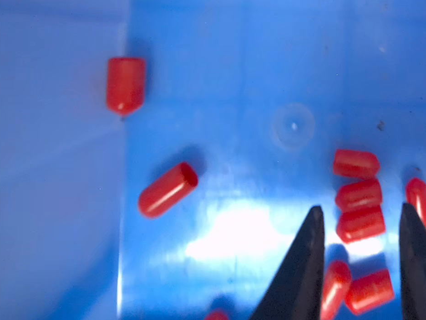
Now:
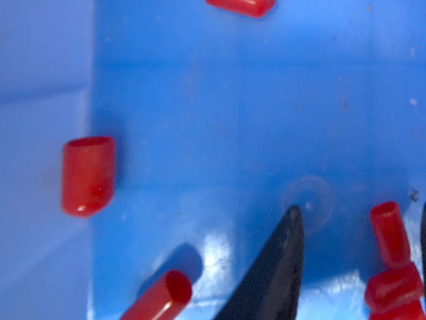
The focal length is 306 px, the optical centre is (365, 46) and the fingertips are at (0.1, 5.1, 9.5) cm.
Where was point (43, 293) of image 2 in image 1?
[92, 167]
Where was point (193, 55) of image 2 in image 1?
[206, 0]
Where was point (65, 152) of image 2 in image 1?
[109, 65]
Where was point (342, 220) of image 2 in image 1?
[322, 139]
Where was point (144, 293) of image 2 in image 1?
[163, 179]
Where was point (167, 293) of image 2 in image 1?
[181, 177]
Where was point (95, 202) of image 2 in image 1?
[131, 104]
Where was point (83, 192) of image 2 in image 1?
[122, 95]
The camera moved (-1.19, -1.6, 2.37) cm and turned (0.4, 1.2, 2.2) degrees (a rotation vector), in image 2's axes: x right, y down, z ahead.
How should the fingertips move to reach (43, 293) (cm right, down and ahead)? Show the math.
Match in image 1: (92, 167)
Lens distortion: small
Corrected for the turn = (92, 167) rotated by (-0.4, -1.2, -2.2) degrees = (84, 183)
Disparity in y = 183 - 293 = -110 px
Pixels from centre = 183 - 46 = 137 px
Depth = (focal length · move down - pixels from centre · move ahead) / disparity = (306 · (-1.6) - 137 · 2.37) / (-110) = (-489.6 - 324.69) / (-110) = -814.29 / (-110) = 7.4 cm
Right of the camera ≈ -7.8 cm
Down from the camera ≈ 5.6 cm
Offset = (right, down, depth) - fingertips = (-7.8, 5.6, 7.4) - (0.1, 5.1, 9.5) = (-7.9, 0.5, -2.1) cm
Would the fingertips close on that exact spot? no
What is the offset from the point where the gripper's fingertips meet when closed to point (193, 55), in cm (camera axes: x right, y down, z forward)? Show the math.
Match in image 1: (206, 0)
Lens distortion: small, but non-square pixels can throw off triangulation
Depth by eye ≈ 9.5 cm
Right of the camera = (x - centre x) · depth / focal length = (193 - 365) · 9.5 / 306 = -5.3 cm
Down from the camera = (y - centre y) · depth / focal length = (55 - 46) · 9.5 / 306 = 0.3 cm
Offset = (right, down, depth) - fingertips = (-5.3, 0.3, 9.5) - (0.1, 5.1, 9.5) = (-5.4, -4.8, 0.0) cm
Would the fingertips close on that exact spot? no
